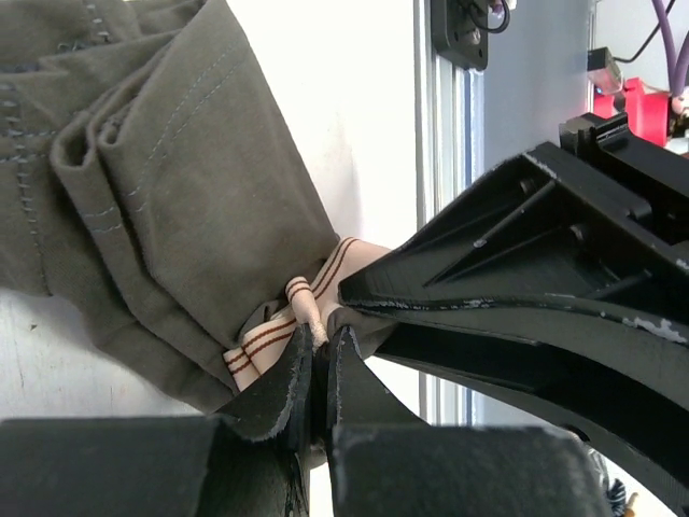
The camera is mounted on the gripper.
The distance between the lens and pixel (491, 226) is 13.6 cm.
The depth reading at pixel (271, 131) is 13.7 cm.
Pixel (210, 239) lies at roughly 12.0 cm from the camera.
